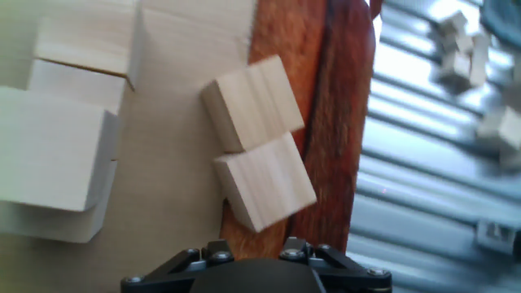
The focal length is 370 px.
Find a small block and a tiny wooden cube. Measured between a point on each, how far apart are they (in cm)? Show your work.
Small block: pixel (59, 131), depth ≈ 19.9 cm
Tiny wooden cube: pixel (263, 175), depth ≈ 29.0 cm
Gap across the image ≈ 11.4 cm
Depth gap = 29.0 − 19.9 = 9.1 cm
Total distance = √(gap across the image² + depth gap²) = √(11.4² + 9.1²) = 14.6 cm
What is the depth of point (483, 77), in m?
0.397
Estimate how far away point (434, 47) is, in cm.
40.9
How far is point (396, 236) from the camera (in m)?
0.386
